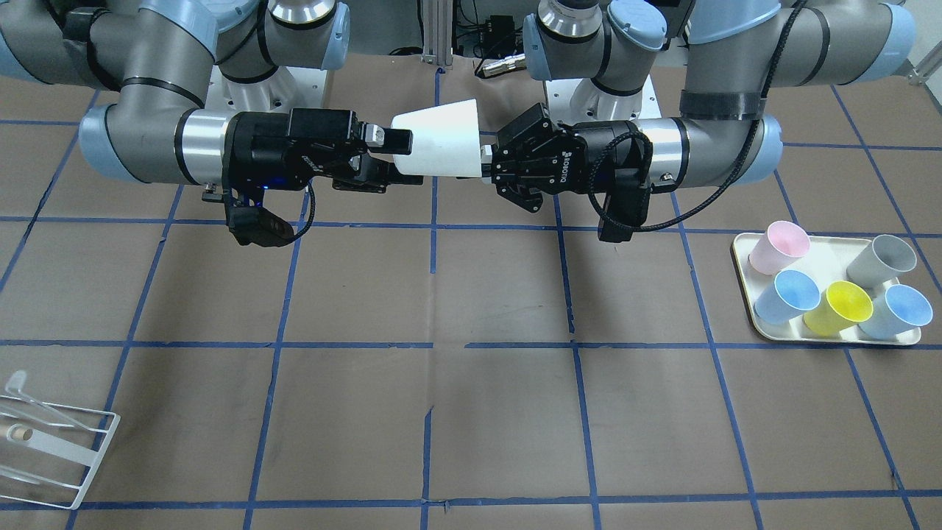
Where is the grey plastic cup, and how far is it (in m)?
(879, 263), 0.892 m
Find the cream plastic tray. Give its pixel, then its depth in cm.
(751, 281), 93.9 cm
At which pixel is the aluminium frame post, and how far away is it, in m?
(436, 15), 1.092 m
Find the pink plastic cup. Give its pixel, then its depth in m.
(783, 242), 0.934 m
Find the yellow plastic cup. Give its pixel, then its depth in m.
(844, 303), 0.874 m
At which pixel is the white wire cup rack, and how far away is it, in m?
(101, 440), 0.746 m
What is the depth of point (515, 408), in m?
0.804
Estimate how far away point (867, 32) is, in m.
0.493
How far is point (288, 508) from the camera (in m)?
0.719
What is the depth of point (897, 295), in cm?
87.2
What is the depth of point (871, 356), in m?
0.873
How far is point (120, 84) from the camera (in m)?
0.513
